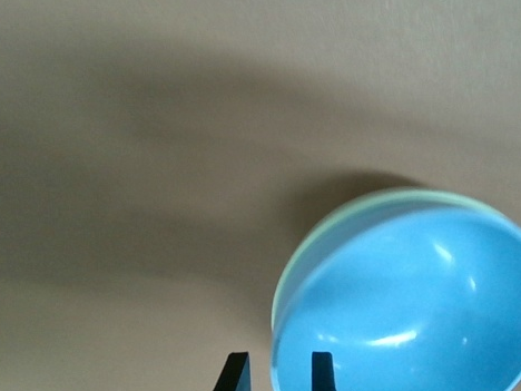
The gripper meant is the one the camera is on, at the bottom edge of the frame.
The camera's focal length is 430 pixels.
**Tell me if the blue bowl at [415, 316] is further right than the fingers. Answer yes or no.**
yes

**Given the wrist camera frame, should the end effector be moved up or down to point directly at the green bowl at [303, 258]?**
up

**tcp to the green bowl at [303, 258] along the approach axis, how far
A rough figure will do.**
~48mm

